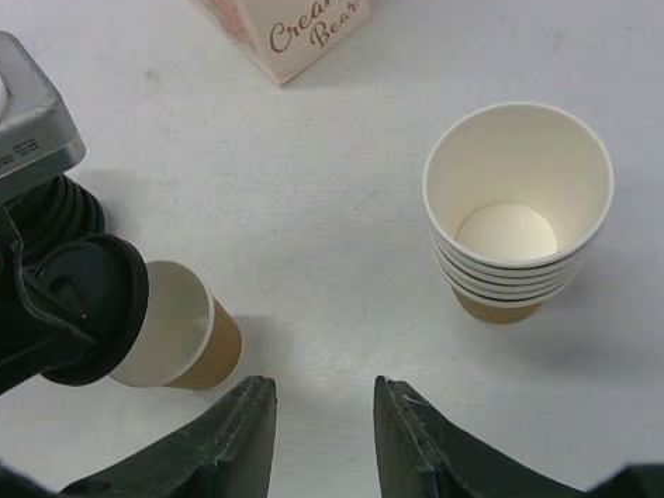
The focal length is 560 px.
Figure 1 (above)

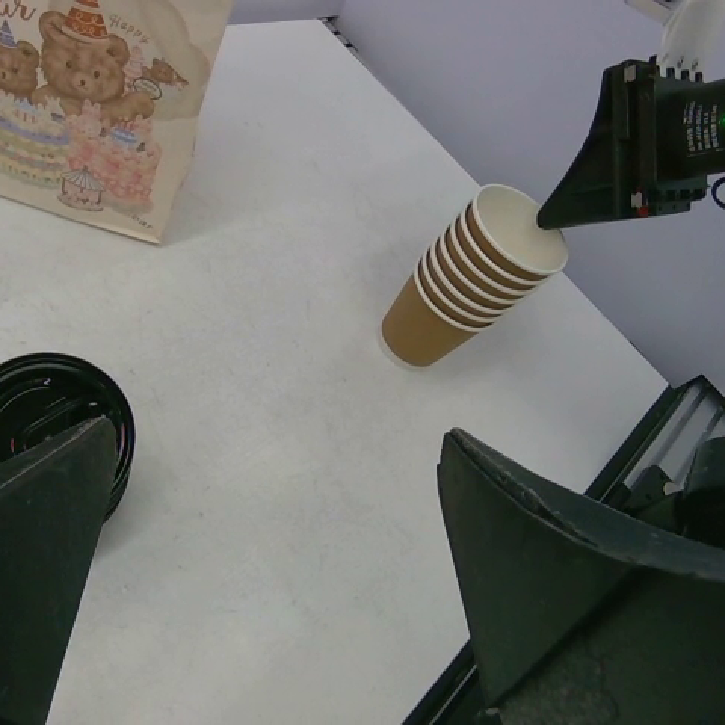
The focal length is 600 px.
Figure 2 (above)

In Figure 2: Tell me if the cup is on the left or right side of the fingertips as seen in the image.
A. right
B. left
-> A
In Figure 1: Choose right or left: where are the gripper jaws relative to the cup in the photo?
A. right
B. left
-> A
